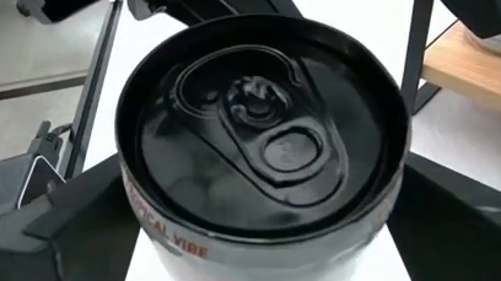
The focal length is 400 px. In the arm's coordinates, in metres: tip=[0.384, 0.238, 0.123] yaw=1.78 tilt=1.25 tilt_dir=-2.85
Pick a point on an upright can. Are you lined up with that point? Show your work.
Upright can: pixel (263, 145)
Where the gripper would land if lowered vertically: (264, 165)
Gap right in the image ≈ 0.003 m
Gap up in the image ≈ -0.020 m, after correcting for the viewing angle (in raw pixels, the point is above the landing spot)
Image right, in the arm's axes = (cos(yaw), sin(yaw)) = (cos(1.78), sin(1.78)) = (-0.208, 0.978)
Image up, in the arm's axes = (-sin(yaw), cos(yaw)) = (-0.978, -0.208)
Move = gap right * image right + gap up * image up = 0.003 * (-0.208, 0.978) + (-0.020) * (-0.978, -0.208) = (0.019, 0.007) m
Goal = tip + move = (0.384, 0.238) + (0.019, 0.007) = (0.403, 0.245) m
Length of the move = sqrt(0.019^2 + 0.007^2) = 0.02025 m
Lined up (within 0.02 m)? 0.02025 >= 0.02, so no
